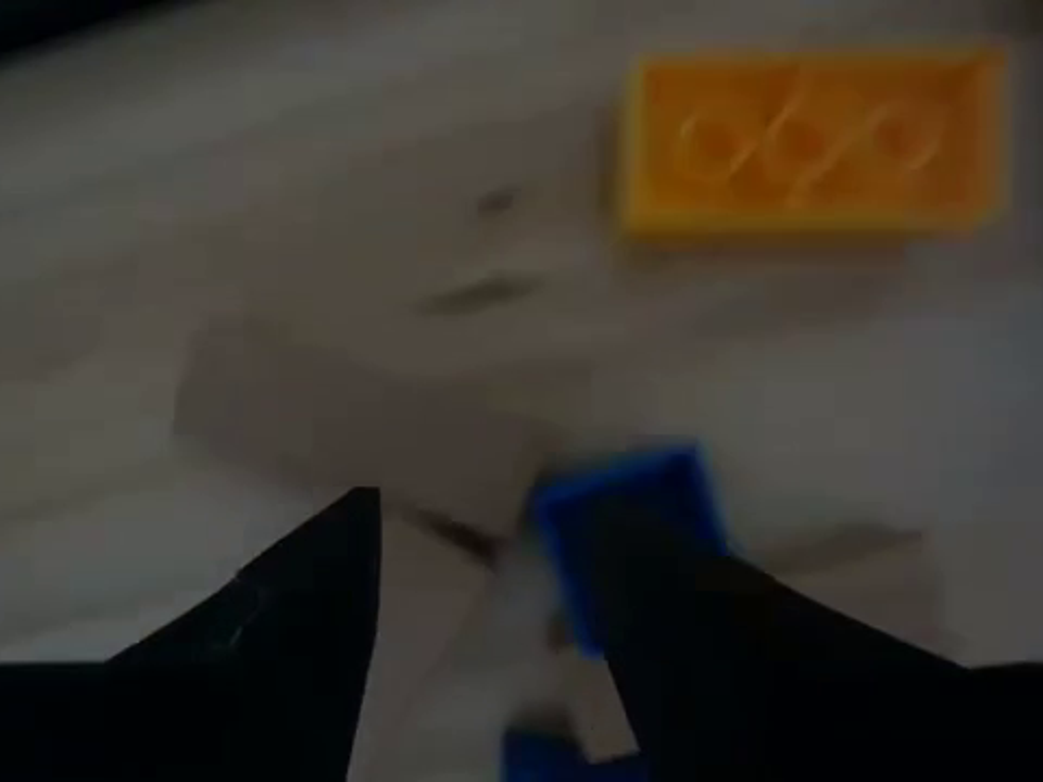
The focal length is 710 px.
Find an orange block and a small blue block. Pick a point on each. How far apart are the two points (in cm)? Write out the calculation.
Orange block: pixel (781, 142), depth ~ 13.0 cm
Small blue block: pixel (657, 478), depth ~ 13.7 cm
Difference in the image plane ~ 6.7 cm
Depth difference = 13.7 - 13.0 = 0.7 cm
Distance = sqrt(difference in the image plane**2 + depth difference**2) = sqrt(6.7**2 + 0.7**2) = 6.7 cm
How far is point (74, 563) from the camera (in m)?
0.167
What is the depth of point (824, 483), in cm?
15.0
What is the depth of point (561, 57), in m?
0.153
